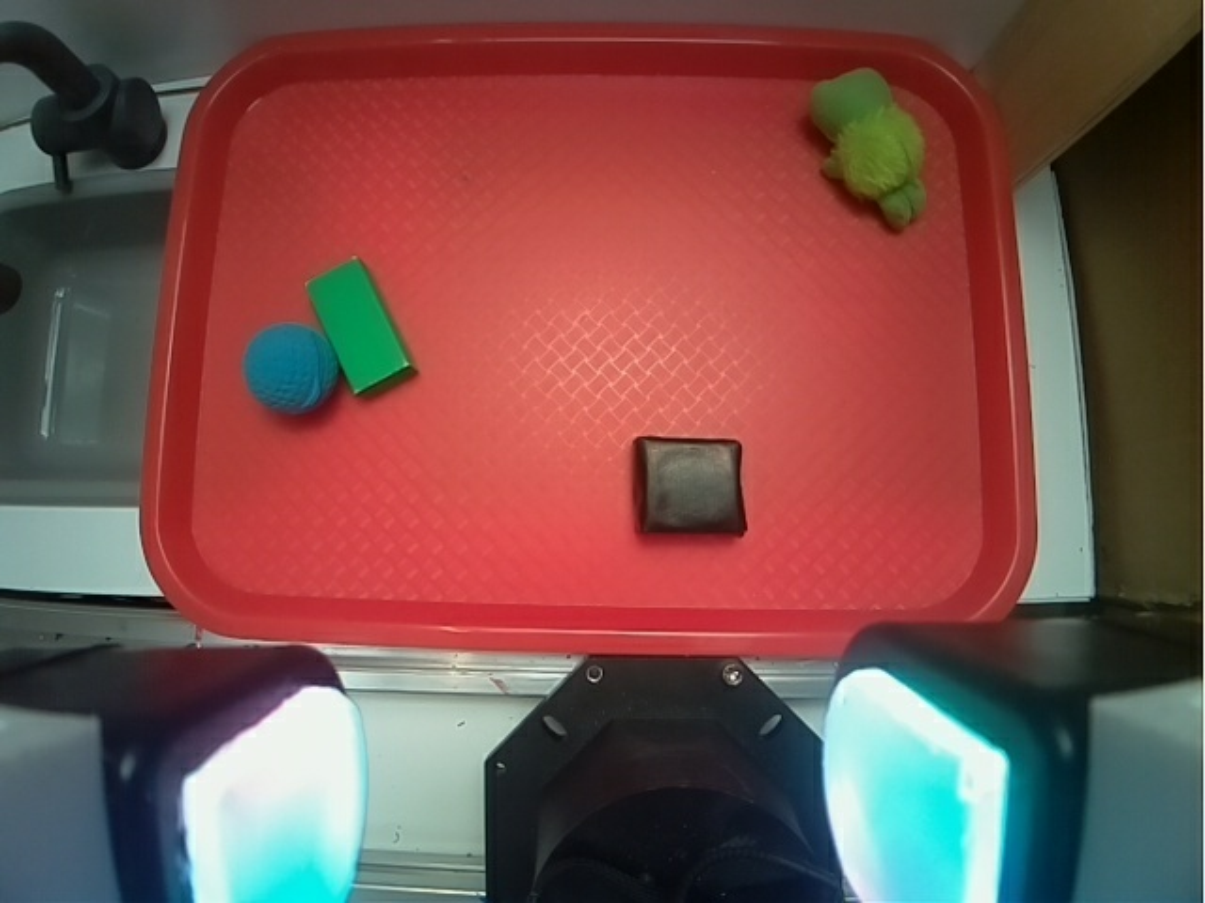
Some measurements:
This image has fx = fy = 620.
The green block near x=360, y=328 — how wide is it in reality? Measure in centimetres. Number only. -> 3.2
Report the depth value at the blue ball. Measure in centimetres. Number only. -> 28.8
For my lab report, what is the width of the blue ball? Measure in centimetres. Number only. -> 4.3
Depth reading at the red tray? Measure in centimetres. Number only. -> 31.8
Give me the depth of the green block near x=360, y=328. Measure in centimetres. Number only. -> 30.0
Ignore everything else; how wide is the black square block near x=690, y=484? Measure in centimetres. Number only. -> 4.9
